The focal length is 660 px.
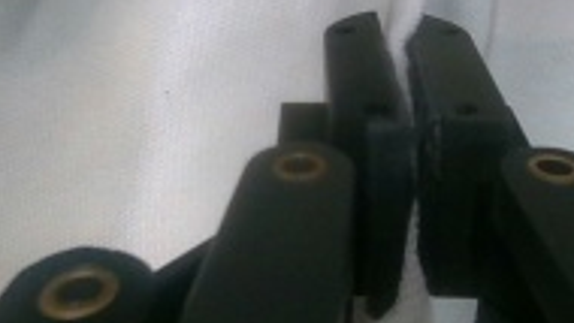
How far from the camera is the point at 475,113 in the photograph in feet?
0.28

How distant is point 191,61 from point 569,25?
79 mm

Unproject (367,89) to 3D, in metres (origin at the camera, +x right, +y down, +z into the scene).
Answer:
(0.012, -0.010, 0.093)

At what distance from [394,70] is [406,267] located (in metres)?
0.03

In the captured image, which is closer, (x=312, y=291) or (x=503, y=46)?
(x=312, y=291)

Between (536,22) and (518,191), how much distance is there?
0.246 feet

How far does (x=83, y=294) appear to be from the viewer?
0.07 m

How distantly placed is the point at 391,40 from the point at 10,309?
0.08 m

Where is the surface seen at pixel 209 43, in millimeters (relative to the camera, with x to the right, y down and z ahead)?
(-15, -23, 131)

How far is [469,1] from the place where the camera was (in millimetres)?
122

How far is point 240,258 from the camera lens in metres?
0.06

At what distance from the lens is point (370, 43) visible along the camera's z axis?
106mm

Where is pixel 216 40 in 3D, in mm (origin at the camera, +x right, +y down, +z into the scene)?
(-14, -24, 131)

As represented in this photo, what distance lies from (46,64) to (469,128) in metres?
0.09

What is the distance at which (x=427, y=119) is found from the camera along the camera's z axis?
0.09 meters

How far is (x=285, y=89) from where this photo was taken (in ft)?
0.42

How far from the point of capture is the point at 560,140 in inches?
5.14

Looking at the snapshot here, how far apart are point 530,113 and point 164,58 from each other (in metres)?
0.07

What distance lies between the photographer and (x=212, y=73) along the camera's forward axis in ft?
0.43
